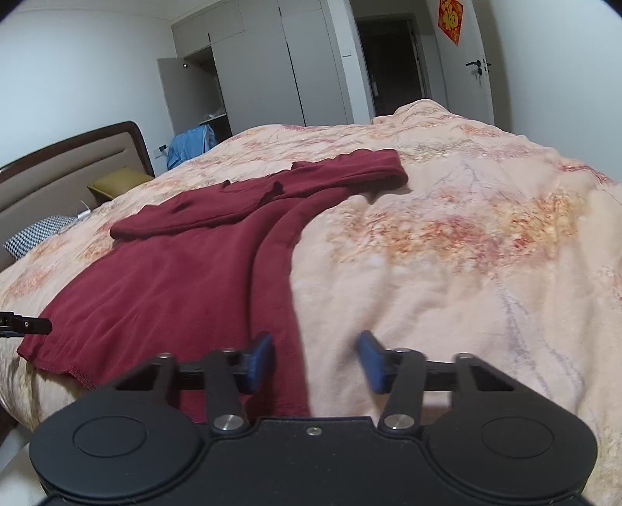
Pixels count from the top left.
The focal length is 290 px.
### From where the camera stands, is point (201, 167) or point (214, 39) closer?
point (201, 167)

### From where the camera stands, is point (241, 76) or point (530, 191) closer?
point (530, 191)

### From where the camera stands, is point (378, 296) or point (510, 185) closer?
point (378, 296)

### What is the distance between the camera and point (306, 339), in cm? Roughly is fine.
17

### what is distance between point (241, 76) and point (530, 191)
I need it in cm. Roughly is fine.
310

